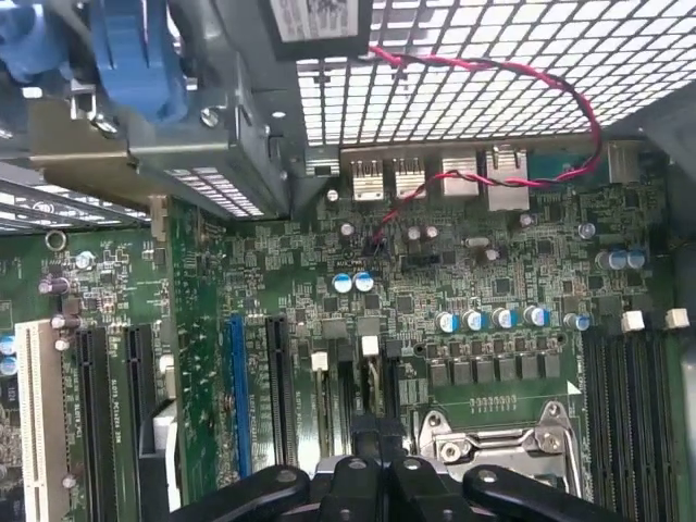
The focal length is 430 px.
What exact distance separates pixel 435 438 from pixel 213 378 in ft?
0.337

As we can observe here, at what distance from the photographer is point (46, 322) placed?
0.591 ft

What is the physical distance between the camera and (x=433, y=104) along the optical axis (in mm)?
126

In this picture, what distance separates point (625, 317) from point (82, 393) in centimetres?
23.6

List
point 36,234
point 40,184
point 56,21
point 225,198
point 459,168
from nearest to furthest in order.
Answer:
point 56,21 → point 40,184 → point 225,198 → point 459,168 → point 36,234

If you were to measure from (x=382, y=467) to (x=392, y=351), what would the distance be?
0.057m

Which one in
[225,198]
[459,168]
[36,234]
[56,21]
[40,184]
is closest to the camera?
[56,21]

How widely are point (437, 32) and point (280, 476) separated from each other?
4.20 inches

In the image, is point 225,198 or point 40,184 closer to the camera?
point 40,184

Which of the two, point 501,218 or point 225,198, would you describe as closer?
point 225,198

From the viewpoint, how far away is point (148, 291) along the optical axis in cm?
19.3

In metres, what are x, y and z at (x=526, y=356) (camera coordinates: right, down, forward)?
(0.081, 0.040, 0.193)

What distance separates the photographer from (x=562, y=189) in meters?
0.201

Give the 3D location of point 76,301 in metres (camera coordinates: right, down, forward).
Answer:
(-0.119, 0.015, 0.189)

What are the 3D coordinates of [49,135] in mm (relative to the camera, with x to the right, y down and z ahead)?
(-59, -26, 84)

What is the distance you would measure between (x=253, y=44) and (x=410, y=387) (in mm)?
157

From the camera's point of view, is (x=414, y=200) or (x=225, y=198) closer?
(x=225, y=198)

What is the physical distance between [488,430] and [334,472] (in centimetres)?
10.8

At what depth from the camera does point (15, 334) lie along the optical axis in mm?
175

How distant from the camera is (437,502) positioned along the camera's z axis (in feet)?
0.299

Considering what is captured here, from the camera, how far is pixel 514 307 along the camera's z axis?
0.198m

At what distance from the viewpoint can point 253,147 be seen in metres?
0.103

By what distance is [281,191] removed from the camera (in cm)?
16.0
